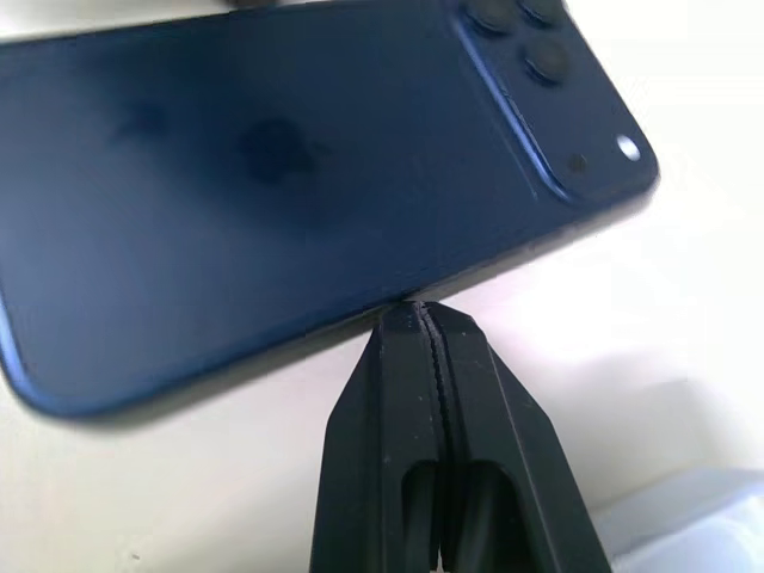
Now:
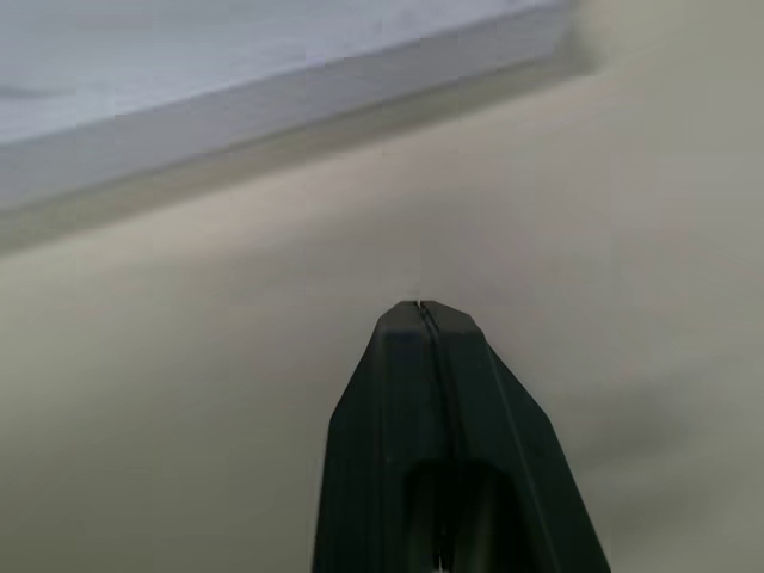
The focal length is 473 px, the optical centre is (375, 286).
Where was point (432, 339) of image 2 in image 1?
on the gripper
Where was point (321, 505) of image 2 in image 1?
on the gripper
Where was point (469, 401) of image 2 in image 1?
on the gripper
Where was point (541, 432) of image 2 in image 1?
on the gripper
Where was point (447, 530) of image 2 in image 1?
on the gripper
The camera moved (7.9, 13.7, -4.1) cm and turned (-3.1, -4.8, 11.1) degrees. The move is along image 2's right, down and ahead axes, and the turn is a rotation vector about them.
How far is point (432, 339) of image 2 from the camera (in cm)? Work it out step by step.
Same point in image 1: it moves with the camera, so can't triangulate
Depth ≈ 7.2 cm
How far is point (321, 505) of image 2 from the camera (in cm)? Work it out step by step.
Same point in image 1: it moves with the camera, so can't triangulate
Depth ≈ 5.8 cm
